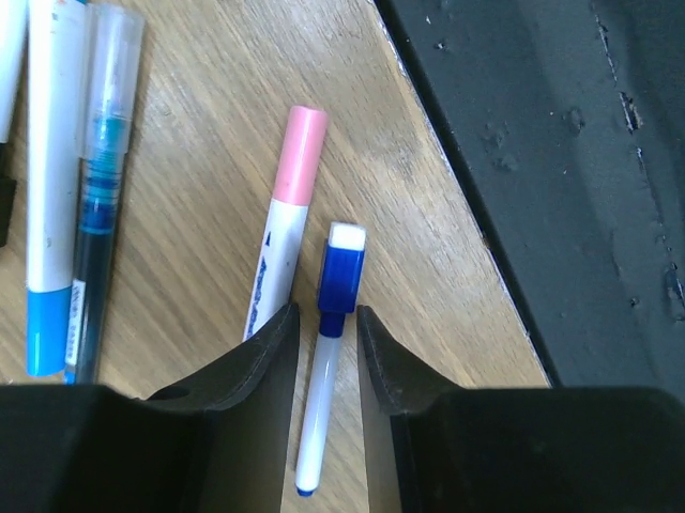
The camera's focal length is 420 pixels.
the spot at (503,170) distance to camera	0.153 meters
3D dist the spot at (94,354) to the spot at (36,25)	0.101 meters
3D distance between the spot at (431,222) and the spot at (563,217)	0.053 meters
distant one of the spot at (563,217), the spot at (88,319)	the spot at (563,217)
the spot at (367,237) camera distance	0.152 meters
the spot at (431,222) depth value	0.154 meters
